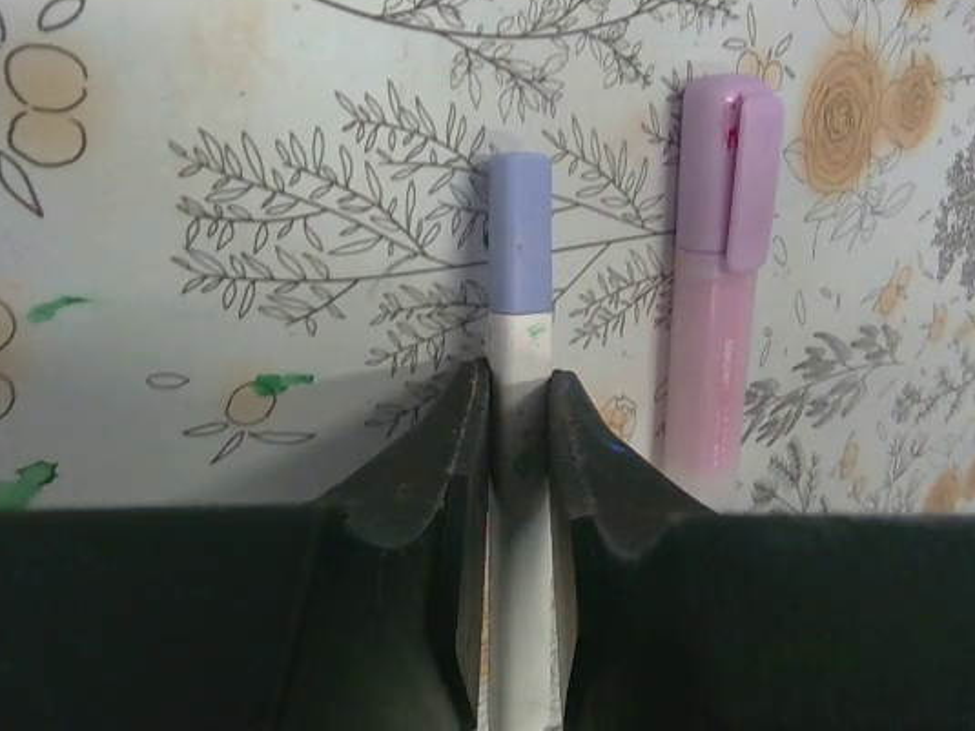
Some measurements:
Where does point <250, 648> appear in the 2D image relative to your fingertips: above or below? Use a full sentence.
Point <250, 648> appears below the fingertips in the 2D image.

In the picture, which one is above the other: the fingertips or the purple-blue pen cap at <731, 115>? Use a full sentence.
In the picture, the purple-blue pen cap at <731, 115> is above the fingertips.

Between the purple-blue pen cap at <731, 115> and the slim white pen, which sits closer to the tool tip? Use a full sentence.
Measured against the purple-blue pen cap at <731, 115> and the slim white pen, the gripper tips sit closer to the slim white pen.

